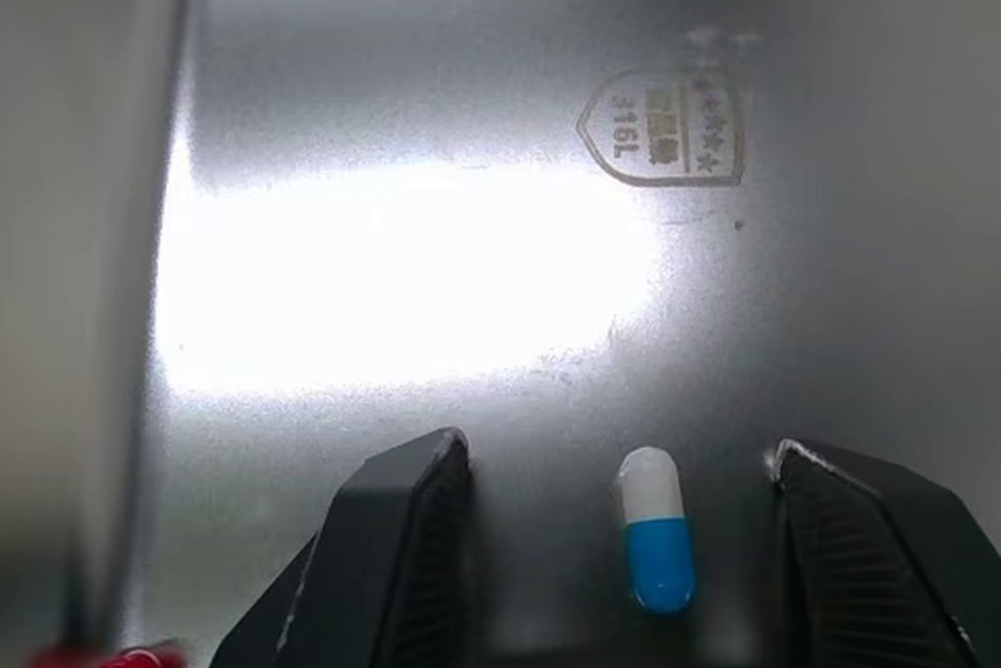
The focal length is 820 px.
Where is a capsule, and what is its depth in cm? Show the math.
Pixel: (648, 475)
Opposite edges: (644, 448), (668, 612)
Size in pixels = sqrt((668 - 644)^2 + (612 - 448)^2) = 166 px
True size ≈ 2.2 cm
Depth = focal length * true size / size in pixels = 820 * 2.2 / 166 = 10.9 cm
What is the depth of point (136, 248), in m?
0.113
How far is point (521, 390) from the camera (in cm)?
11.2
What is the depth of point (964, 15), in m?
0.128
